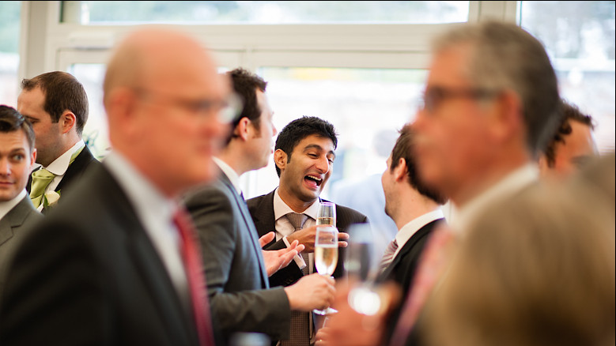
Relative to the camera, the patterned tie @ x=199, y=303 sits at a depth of 1.5 m.
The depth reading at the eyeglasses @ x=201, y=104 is 1.4 m.
